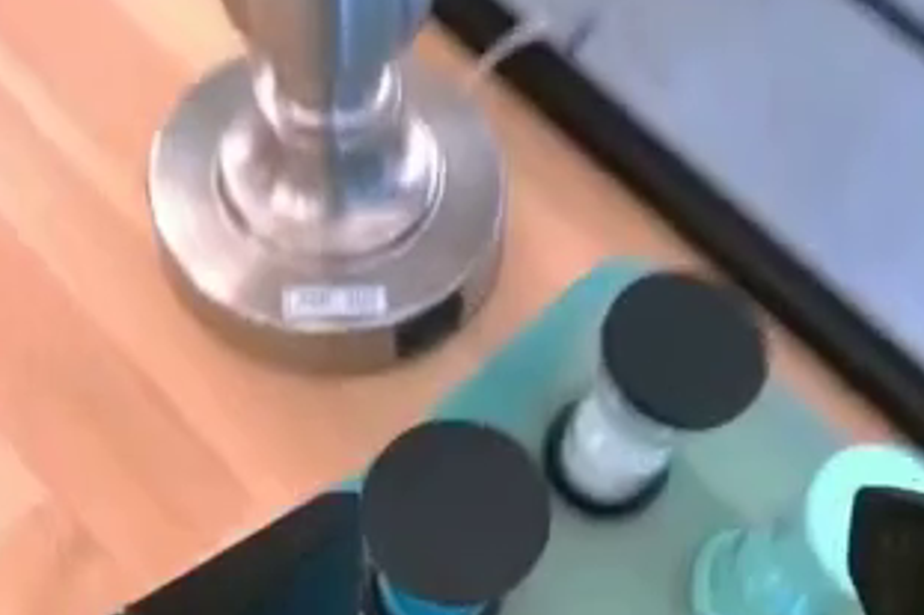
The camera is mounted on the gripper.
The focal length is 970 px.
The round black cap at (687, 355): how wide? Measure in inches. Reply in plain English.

Around 1.8 in, I'd say.

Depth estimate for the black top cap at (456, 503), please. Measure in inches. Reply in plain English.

I'd say 9.2 in.

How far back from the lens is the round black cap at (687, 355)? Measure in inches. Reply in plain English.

The round black cap at (687, 355) sits about 10.2 in away.

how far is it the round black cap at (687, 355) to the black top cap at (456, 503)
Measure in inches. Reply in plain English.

Best guess: 2.9 in.

